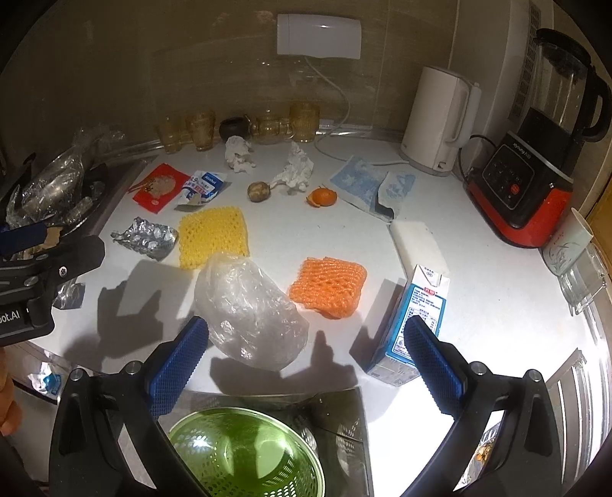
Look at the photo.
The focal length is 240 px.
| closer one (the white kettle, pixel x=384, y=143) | the white kettle |
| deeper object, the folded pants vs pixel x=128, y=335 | not in the image |
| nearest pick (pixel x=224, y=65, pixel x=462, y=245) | pixel x=462, y=245 |
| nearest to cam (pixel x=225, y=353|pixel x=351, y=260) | pixel x=225, y=353 |
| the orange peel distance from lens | 14 inches |
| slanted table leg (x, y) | slanted table leg not visible |
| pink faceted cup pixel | no pink faceted cup in view |
